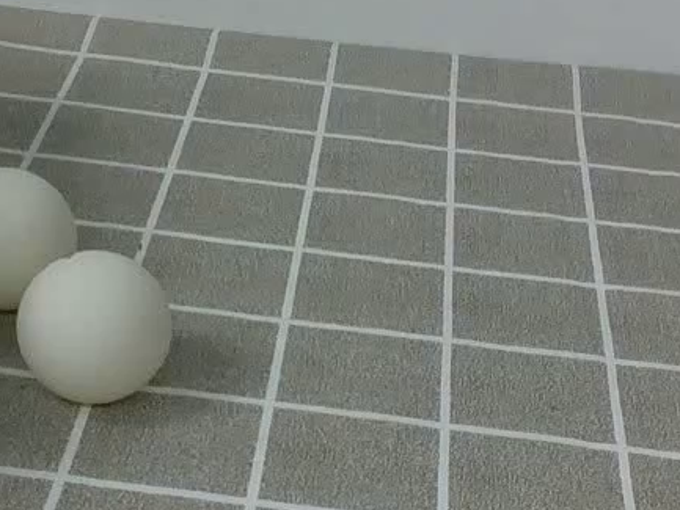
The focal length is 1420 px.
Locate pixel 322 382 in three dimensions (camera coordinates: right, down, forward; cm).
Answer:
(-0.5, 3.6, 39.9)

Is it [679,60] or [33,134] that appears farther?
[679,60]

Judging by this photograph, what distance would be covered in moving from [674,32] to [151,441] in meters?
0.314

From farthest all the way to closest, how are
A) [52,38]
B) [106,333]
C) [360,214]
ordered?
[52,38]
[360,214]
[106,333]

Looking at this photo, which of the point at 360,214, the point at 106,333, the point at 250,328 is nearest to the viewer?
the point at 106,333

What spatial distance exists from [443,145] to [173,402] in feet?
0.592

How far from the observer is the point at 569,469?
377 mm

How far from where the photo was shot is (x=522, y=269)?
45.9 cm

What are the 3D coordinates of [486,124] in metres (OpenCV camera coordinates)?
(0.055, -0.049, 0.541)

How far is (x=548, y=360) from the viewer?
0.418 m

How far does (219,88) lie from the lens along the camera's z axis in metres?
0.546

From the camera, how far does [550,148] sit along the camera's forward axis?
20.82 inches

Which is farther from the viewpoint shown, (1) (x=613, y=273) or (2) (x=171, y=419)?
(1) (x=613, y=273)

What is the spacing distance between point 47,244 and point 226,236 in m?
0.077

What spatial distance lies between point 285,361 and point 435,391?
0.044m

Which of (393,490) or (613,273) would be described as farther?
(613,273)

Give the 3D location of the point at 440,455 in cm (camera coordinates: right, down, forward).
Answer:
(2.7, 5.4, 37.7)

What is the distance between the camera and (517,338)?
42.6 cm

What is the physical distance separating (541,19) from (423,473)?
0.269m

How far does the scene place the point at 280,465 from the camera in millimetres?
367

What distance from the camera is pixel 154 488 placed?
35.6 cm

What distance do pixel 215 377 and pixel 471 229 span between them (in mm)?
120

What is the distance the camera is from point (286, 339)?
16.28 inches
